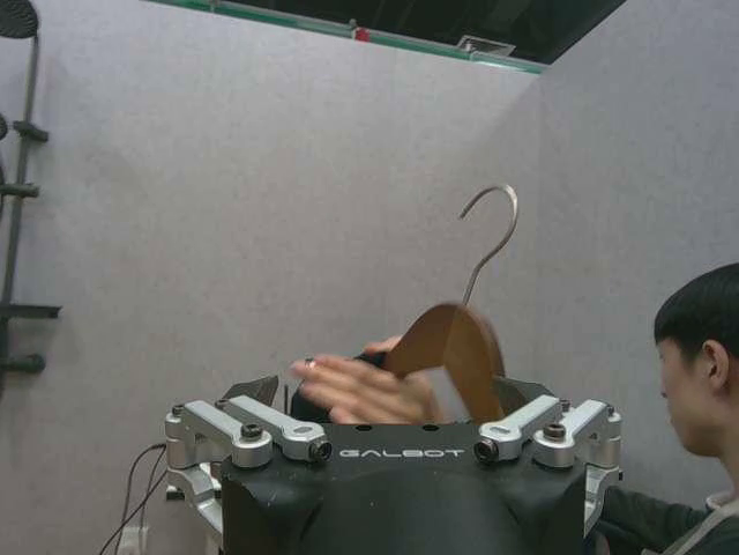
| pixel x=393, y=148 depth (metres) | 1.70 |
| pixel x=366, y=303 camera depth (metres) | 1.63 |
| camera-to-pixel x=644, y=128 distance (metres) | 1.32 |
| real distance pixel x=644, y=128 to pixel x=210, y=291 (metres) | 1.44 |
| direct distance pixel x=228, y=275–pixel x=192, y=354 (metres) | 0.28 |
| camera-nearest of pixel x=210, y=291 and pixel x=536, y=275 | pixel x=210, y=291 |
| est. distance pixel x=536, y=275 to pixel x=366, y=303 (metres) | 0.70 |
